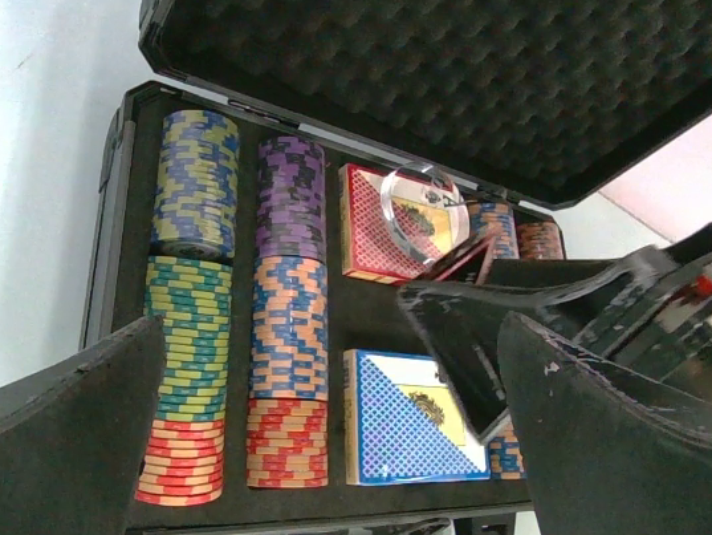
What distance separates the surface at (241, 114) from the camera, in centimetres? 29.7
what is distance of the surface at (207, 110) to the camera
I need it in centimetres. 28.4
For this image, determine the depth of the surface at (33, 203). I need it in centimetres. 27.3
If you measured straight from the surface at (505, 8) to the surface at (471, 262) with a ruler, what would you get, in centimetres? 13.7
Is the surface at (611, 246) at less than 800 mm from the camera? yes
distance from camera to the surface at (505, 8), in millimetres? 304
